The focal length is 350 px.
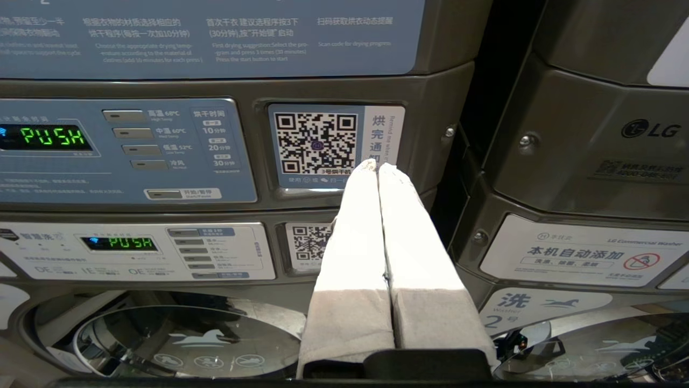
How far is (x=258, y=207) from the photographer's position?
0.320 m

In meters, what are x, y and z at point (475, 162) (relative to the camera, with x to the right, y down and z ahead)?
(0.134, -0.036, 0.370)

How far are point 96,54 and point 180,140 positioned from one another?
0.233 feet

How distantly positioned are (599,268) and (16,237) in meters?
0.615

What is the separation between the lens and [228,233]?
343 millimetres

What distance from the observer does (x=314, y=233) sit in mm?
357

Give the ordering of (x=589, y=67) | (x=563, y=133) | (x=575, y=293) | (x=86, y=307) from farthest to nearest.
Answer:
(x=86, y=307) > (x=575, y=293) > (x=563, y=133) > (x=589, y=67)

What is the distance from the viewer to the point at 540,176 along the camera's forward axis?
0.310 m

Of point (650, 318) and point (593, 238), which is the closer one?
point (593, 238)

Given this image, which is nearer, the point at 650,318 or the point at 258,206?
the point at 258,206

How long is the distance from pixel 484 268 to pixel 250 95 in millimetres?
333

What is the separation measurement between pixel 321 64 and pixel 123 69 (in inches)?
4.86

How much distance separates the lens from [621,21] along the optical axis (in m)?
0.215

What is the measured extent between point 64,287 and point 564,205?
0.552 metres

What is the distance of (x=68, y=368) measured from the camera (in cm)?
64.4

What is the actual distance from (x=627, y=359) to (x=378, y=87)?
739 millimetres

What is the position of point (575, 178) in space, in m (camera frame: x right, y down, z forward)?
(0.194, -0.015, 0.298)

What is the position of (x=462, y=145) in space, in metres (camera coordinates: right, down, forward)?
(0.128, -0.057, 0.391)

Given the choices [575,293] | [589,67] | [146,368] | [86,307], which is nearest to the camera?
[589,67]

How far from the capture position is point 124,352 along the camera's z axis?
638mm

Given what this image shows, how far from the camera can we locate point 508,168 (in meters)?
0.325

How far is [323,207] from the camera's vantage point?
0.328 meters

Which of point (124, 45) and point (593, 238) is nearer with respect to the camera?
point (124, 45)
